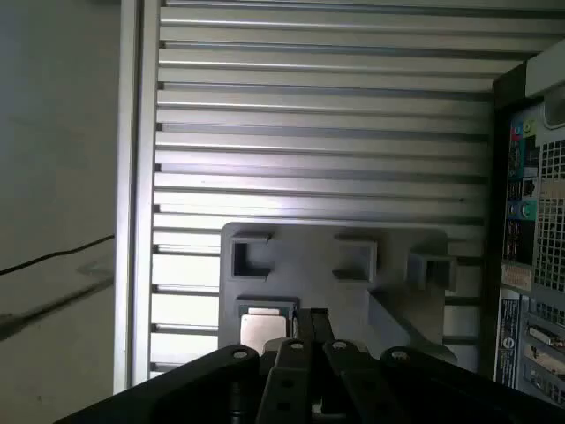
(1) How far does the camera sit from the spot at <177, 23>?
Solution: 33.6 centimeters
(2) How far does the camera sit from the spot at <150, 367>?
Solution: 35.1 centimeters
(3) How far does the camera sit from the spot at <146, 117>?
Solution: 34.0 centimeters
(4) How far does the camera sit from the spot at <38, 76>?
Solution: 119.2 centimeters
